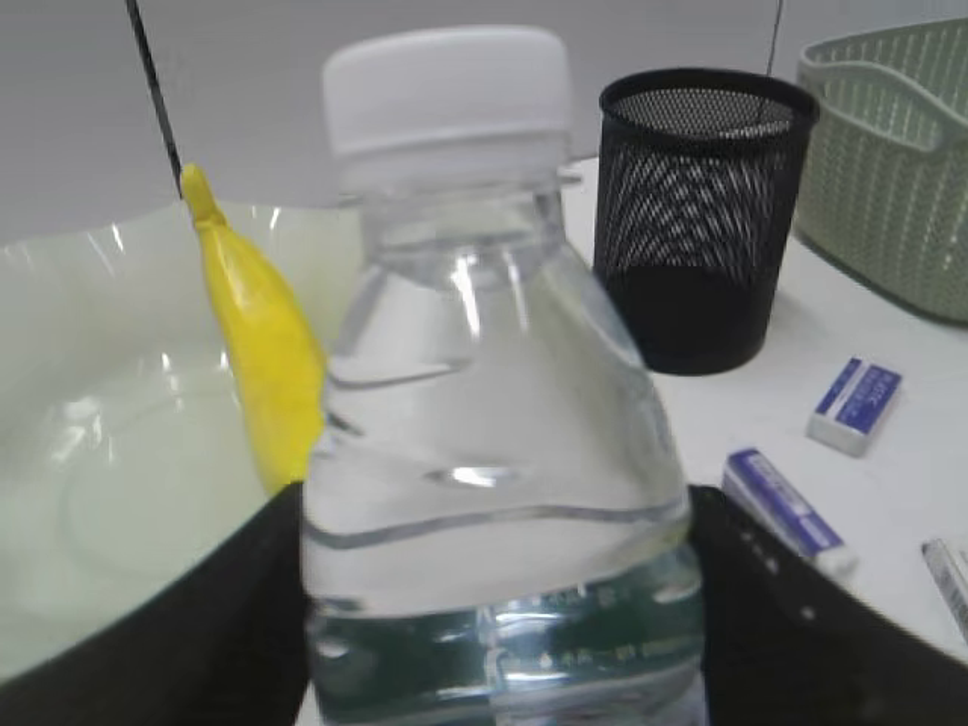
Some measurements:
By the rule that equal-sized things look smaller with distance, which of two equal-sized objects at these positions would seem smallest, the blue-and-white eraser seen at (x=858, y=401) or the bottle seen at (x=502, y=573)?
The blue-and-white eraser.

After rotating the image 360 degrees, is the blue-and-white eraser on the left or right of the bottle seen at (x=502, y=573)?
Right.

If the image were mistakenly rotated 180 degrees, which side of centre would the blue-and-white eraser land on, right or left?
Left.

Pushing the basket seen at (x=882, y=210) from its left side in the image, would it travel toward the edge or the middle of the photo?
The edge.

